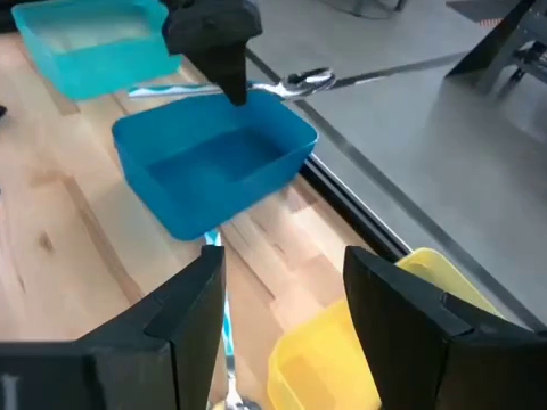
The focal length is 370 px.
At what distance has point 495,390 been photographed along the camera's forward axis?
0.050 meters

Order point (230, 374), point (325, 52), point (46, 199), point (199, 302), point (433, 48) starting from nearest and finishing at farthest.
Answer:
1. point (199, 302)
2. point (230, 374)
3. point (46, 199)
4. point (325, 52)
5. point (433, 48)

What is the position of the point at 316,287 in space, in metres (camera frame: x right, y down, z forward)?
(0.040, 0.078, 0.355)

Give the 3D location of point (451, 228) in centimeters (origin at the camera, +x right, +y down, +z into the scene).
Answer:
(80.8, 10.5, 170.6)

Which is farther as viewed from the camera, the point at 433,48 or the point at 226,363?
the point at 433,48

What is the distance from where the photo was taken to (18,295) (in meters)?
0.287

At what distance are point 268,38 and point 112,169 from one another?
2.336 metres

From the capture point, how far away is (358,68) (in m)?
2.448

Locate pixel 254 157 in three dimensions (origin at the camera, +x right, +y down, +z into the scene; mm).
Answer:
(-23, -57, 446)

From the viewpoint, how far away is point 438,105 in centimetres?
237.6

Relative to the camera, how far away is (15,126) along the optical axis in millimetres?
397

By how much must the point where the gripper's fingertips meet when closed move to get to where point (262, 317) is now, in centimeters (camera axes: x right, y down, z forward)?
(-1.6, 8.0, 21.5)

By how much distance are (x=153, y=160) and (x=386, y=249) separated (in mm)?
269

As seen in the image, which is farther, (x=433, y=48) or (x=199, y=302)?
(x=433, y=48)

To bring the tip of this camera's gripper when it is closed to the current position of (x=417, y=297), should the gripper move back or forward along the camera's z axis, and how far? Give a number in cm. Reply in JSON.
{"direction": "back", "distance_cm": 3.7}

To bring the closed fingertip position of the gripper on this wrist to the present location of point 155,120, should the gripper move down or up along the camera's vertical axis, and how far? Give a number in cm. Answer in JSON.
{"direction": "up", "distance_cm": 10.5}

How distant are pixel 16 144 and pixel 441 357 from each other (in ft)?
1.479

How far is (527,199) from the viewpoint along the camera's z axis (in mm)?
1960

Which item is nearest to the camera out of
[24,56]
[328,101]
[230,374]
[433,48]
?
[230,374]

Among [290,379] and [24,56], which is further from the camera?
[24,56]

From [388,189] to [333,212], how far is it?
143.6 cm

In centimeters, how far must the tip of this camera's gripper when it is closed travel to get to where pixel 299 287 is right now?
25.0

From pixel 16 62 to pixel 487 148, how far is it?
7.662 feet

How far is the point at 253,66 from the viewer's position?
2.171m

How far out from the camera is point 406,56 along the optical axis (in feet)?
8.906

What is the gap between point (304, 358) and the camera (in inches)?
12.13

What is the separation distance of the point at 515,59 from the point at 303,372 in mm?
2921
